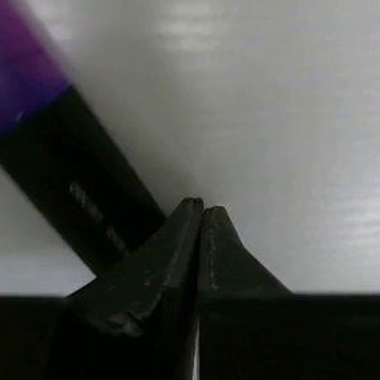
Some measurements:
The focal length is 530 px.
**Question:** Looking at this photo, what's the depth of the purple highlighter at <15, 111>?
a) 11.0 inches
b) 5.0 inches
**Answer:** b)

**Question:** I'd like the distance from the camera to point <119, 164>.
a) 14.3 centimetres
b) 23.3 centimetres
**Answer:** a)

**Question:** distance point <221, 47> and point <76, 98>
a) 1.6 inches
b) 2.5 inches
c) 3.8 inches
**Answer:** a)

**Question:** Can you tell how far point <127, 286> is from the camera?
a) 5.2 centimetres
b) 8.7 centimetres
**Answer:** b)

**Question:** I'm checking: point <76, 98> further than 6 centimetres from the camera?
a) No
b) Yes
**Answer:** b)

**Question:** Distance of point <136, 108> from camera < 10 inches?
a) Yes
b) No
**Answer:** a)

